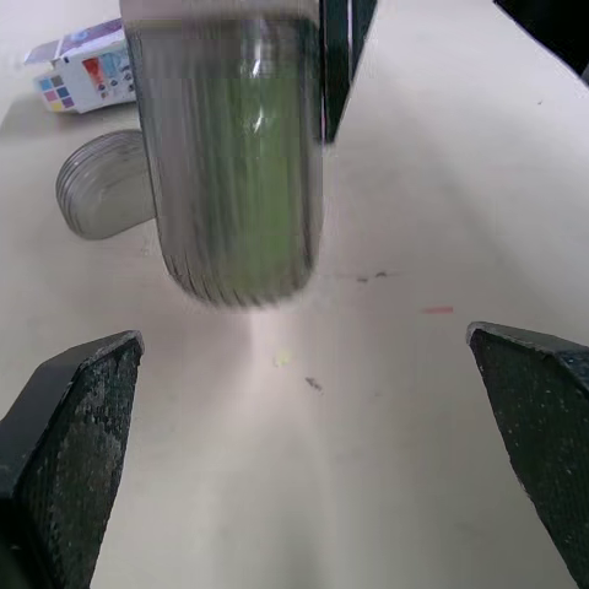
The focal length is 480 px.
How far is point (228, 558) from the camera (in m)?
0.134
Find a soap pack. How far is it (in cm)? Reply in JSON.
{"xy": [90, 68], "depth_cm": 29.0}
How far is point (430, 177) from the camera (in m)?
0.233
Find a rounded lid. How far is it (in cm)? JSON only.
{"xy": [102, 184], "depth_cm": 23.0}
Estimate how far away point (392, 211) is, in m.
0.220
